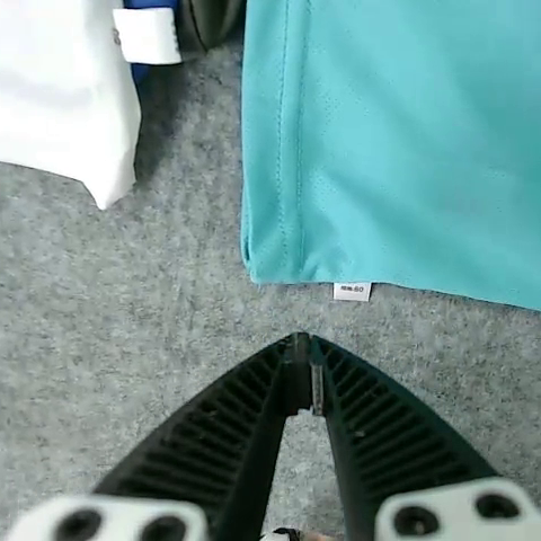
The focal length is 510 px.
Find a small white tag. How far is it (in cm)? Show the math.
Pixel: (352, 293)
Edge pixels: (333, 292), (370, 292)
Size in pixels = 370 - 333 = 37 px
Actual size ≈ 1.5 cm
Distance from the camera = focal length * actual size / size in pixels = 510 * 1.5 / 37 = 20.7 cm
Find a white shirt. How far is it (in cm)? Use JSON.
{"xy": [51, 91], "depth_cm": 15.4}
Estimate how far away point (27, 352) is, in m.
0.214
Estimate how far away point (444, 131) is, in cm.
17.9
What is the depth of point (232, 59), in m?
0.173
